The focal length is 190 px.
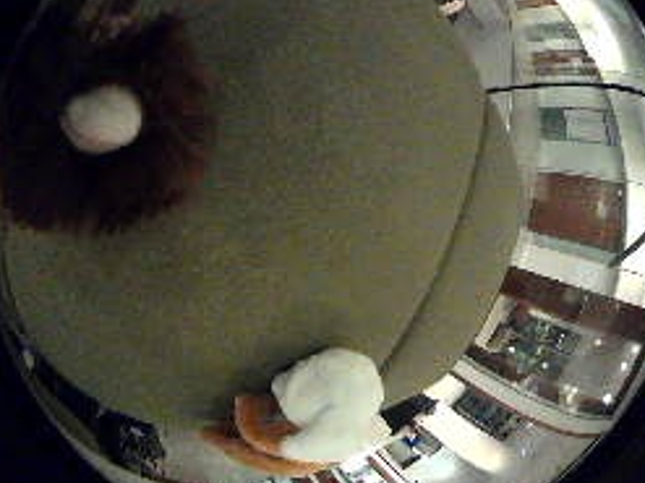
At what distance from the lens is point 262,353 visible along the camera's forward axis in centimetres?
16.9

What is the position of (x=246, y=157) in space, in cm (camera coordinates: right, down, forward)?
(-4.9, -5.1, 11.3)

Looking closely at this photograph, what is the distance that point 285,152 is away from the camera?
0.399 feet

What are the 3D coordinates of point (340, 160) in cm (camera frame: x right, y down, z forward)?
(1.4, -6.1, 14.0)

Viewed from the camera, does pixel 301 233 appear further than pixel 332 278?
No

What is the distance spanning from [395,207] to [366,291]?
0.292ft

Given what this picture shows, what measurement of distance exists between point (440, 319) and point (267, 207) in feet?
1.176

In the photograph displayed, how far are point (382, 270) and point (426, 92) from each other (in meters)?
0.199

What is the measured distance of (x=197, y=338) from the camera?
0.136 m

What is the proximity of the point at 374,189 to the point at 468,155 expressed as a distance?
0.189m

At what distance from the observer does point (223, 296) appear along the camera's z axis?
13.5cm

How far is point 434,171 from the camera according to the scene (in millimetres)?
192

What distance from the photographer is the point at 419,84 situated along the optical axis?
5.78 inches

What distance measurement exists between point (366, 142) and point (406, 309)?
214mm

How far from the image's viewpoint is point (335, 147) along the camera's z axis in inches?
5.31

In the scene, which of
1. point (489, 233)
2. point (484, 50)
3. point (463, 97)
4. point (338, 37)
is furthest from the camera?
point (484, 50)

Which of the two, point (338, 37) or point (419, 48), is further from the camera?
point (419, 48)

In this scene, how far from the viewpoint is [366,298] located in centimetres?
20.3

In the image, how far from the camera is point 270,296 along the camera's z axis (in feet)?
0.500

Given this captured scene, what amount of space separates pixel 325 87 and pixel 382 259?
164mm

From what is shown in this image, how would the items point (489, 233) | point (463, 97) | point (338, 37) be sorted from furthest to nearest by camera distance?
point (489, 233) → point (463, 97) → point (338, 37)

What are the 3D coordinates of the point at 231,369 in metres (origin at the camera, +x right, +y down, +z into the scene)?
(-0.085, 0.123, 0.161)

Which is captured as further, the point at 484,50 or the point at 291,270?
the point at 484,50
